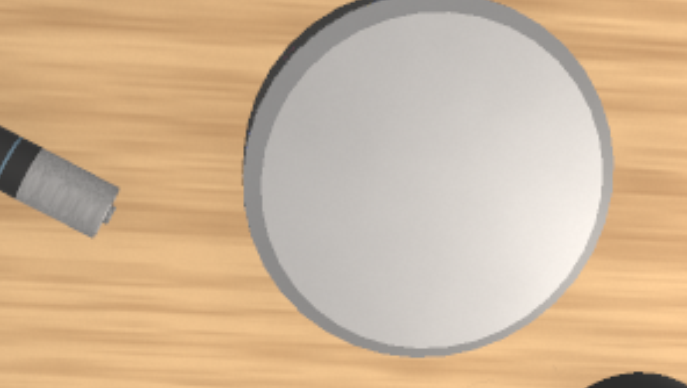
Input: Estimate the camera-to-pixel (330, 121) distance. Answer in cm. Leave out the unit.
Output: 21.3
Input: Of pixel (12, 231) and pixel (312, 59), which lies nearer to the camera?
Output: pixel (312, 59)
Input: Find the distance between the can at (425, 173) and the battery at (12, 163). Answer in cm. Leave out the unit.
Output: 9.8
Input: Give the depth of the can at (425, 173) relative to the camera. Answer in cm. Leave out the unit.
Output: 21.8
